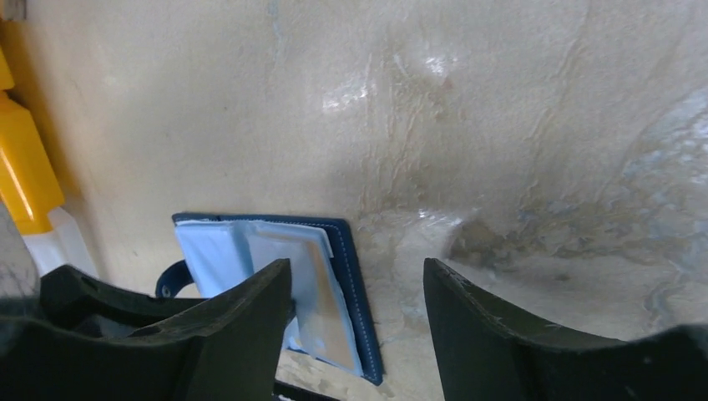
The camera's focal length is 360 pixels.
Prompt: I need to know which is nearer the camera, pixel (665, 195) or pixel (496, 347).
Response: Pixel (496, 347).

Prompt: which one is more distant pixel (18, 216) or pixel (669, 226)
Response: The more distant is pixel (18, 216).

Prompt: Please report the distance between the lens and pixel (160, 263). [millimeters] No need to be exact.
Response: I'd estimate 324 millimetres.

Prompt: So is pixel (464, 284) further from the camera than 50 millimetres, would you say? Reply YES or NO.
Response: YES

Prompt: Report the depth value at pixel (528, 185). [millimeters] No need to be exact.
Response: Roughly 125 millimetres from the viewpoint.

